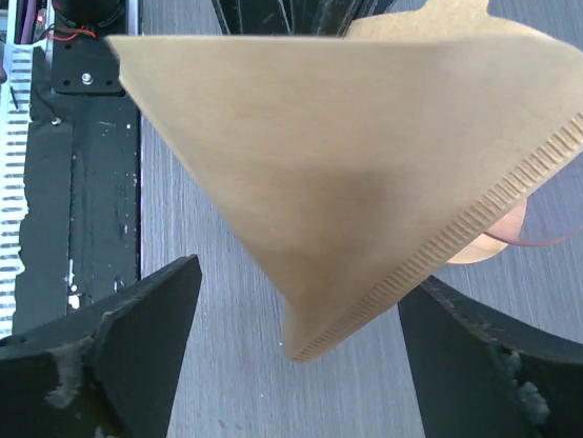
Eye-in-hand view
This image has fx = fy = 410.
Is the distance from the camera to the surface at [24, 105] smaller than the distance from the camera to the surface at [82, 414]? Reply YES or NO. NO
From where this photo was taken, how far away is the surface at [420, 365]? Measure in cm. 12.4
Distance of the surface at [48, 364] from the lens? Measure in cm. 6.7
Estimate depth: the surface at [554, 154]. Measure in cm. 8.8
